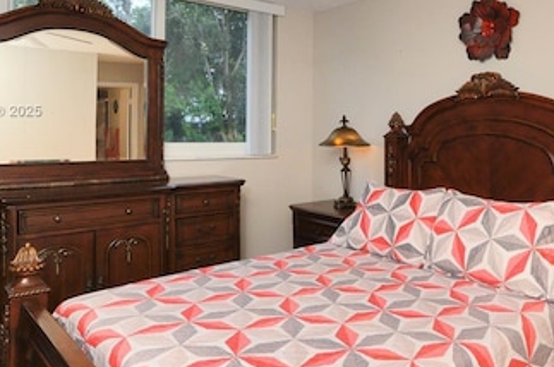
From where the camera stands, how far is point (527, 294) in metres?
2.12

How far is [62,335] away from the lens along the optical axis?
1989 mm

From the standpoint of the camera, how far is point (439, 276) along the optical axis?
2.42 meters

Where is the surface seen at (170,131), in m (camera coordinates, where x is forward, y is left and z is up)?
(4.02, 0.77, 0.41)

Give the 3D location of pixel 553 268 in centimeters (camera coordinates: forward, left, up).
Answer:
(210, -118, -37)

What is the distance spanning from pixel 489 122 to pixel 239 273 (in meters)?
1.66

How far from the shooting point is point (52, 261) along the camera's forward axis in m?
3.22

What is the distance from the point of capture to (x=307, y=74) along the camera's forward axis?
458 cm

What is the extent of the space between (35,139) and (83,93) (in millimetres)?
394

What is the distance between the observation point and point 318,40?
451 centimetres

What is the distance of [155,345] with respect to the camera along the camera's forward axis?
5.96 ft

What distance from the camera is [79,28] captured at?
346cm

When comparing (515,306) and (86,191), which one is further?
(86,191)

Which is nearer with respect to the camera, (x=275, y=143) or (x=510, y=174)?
(x=510, y=174)

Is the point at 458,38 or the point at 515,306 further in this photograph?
the point at 458,38

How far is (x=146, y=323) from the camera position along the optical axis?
2007mm

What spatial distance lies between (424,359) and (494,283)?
777 mm

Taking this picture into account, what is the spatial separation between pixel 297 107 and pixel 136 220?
176cm

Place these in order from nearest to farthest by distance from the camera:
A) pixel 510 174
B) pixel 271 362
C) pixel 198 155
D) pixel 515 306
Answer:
pixel 271 362, pixel 515 306, pixel 510 174, pixel 198 155

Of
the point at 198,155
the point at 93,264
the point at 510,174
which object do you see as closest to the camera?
the point at 510,174

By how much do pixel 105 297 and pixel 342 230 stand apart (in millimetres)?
1357

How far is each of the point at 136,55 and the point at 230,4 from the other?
857 mm

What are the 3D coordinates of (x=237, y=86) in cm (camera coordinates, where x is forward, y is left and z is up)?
(434, 31, 82)
